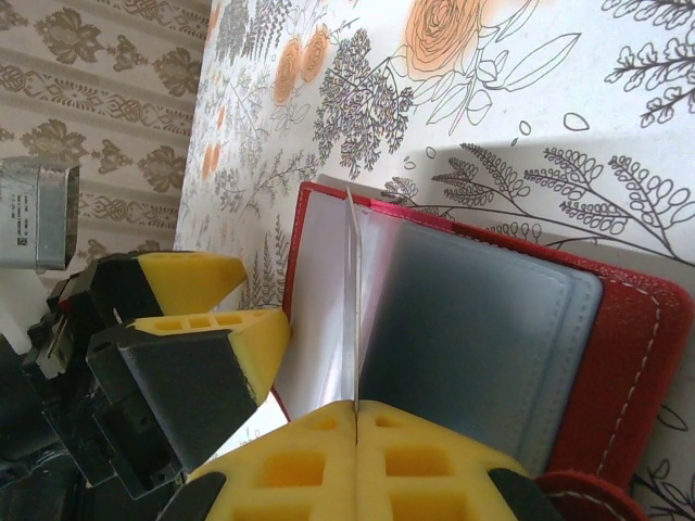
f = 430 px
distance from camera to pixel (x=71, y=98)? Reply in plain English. The depth of pixel (x=71, y=98) is 554 mm.
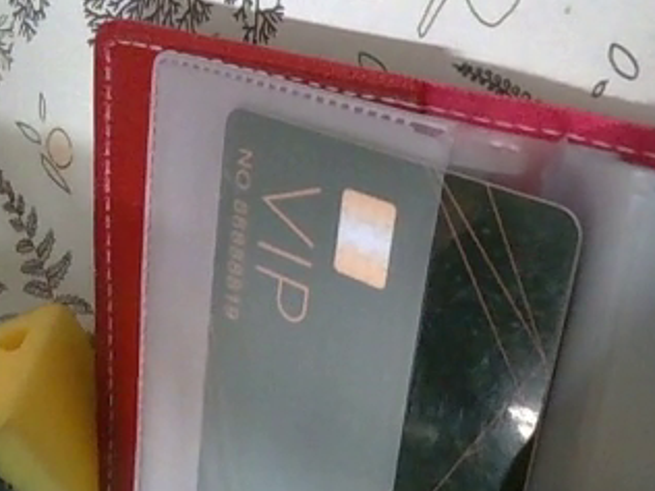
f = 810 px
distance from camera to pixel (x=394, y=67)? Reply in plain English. The depth of pixel (x=394, y=67) is 105 mm.
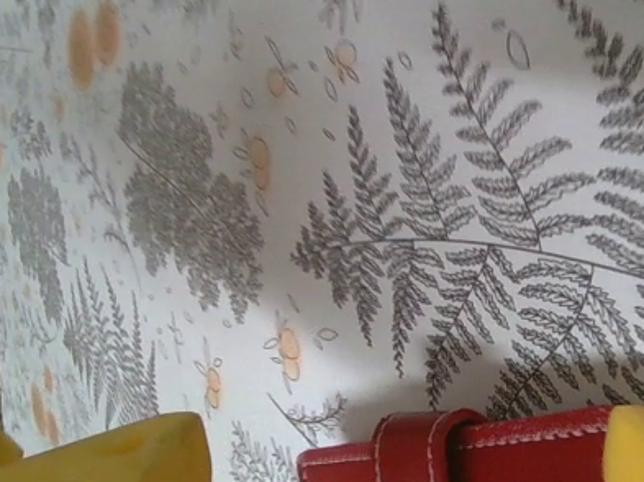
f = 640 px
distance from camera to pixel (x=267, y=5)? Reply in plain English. The depth of pixel (x=267, y=5) is 188 mm.
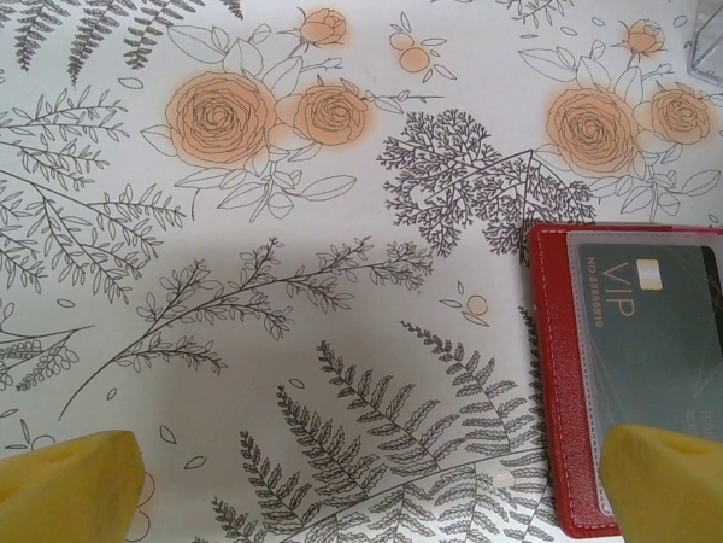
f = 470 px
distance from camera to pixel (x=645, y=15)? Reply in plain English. The depth of pixel (x=645, y=15) is 209 mm.
